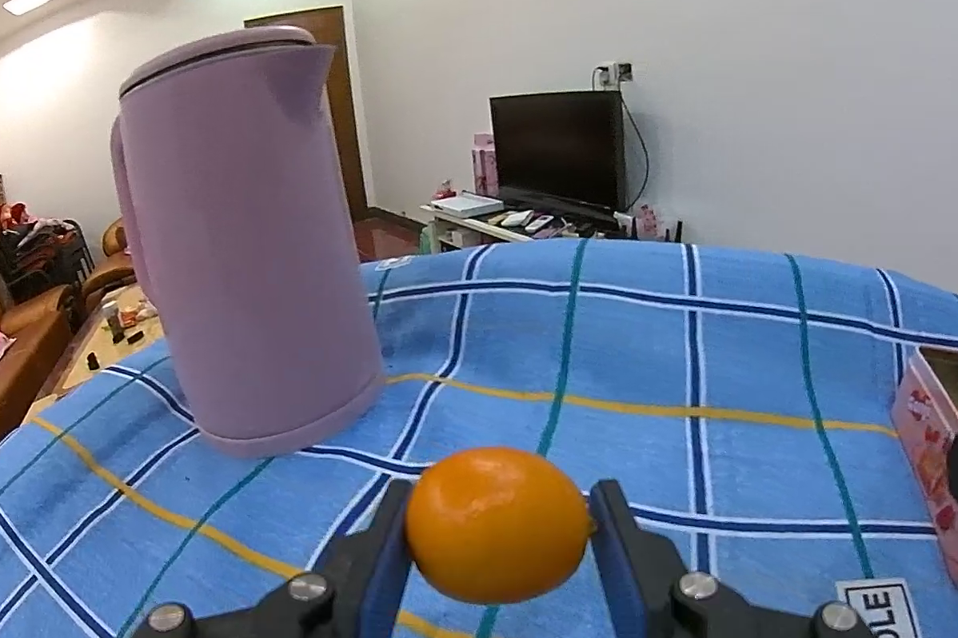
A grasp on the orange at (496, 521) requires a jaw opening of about 3.9 cm.
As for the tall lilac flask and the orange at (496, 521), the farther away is the tall lilac flask.
